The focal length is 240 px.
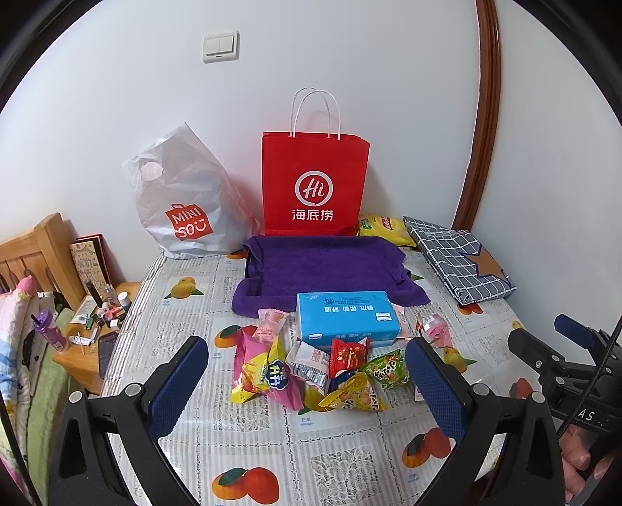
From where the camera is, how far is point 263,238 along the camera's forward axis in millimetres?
558

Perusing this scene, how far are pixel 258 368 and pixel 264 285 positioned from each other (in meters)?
0.23

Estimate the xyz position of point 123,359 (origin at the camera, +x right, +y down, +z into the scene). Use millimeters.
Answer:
(-316, 154, 300)

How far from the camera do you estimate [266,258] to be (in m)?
0.55

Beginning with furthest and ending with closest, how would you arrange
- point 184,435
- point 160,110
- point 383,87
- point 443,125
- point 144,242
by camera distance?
point 144,242 → point 443,125 → point 383,87 → point 160,110 → point 184,435

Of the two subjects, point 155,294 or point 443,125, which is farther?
point 443,125

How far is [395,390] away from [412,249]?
43.5 cm

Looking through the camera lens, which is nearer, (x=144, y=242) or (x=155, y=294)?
(x=155, y=294)

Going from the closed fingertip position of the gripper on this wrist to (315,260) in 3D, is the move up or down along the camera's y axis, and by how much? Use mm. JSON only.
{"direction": "up", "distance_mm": 59}

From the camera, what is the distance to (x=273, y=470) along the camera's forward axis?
214 millimetres

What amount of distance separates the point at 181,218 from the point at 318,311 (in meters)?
0.36

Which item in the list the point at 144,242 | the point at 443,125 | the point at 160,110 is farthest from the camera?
the point at 144,242

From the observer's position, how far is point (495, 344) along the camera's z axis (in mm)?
367

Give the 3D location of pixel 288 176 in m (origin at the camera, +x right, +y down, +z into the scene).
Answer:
(-0.039, -0.200, 0.485)

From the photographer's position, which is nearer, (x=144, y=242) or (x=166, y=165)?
(x=166, y=165)

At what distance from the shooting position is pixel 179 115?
0.45 m

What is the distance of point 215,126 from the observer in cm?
48.8

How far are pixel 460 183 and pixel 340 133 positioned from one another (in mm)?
468

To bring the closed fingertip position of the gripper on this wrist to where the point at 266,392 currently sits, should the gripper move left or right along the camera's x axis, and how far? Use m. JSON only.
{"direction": "left", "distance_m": 0.052}

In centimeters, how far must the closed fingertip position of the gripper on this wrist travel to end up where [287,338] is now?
26.8

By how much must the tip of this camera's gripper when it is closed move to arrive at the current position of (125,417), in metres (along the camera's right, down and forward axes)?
(-0.056, 0.011, -0.083)

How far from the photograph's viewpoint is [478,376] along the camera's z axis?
1.026 ft

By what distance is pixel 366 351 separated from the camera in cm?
33.9

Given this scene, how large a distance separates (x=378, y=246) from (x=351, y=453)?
18.51 inches

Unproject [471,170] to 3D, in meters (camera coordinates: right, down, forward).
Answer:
(0.563, -0.341, 0.621)

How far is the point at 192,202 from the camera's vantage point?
0.43 m

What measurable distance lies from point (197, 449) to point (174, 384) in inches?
10.09
